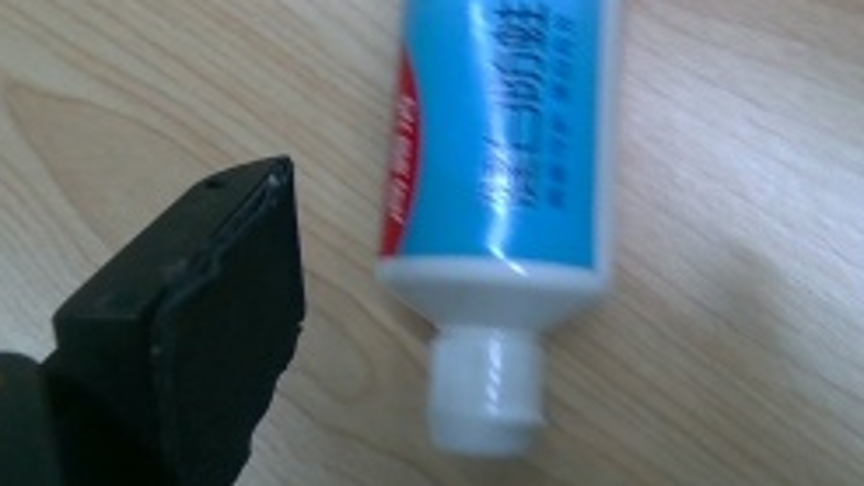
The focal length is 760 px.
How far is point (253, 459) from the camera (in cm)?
14.4
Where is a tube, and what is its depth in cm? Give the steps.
Position in the image: (508, 68)
Edges: (400, 86), (610, 99)
Apparent span = √((610 - 400)² + (99 - 86)²) = 210 px
Real span ≈ 3.3 cm
Depth = focal length × real span / apparent span = 760 × 3.3 / 210 = 11.9 cm
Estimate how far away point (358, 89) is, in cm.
15.5
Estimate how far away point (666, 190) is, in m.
0.146
